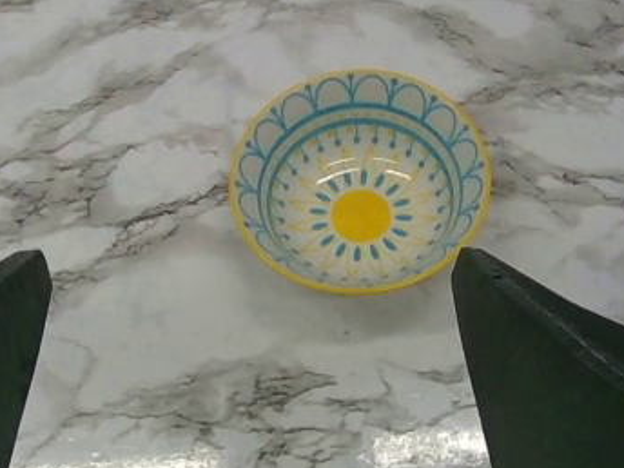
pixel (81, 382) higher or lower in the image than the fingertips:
lower
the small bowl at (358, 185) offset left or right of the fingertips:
5.1 centimeters right
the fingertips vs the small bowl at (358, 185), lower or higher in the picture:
lower
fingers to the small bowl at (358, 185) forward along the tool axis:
16.4 centimeters
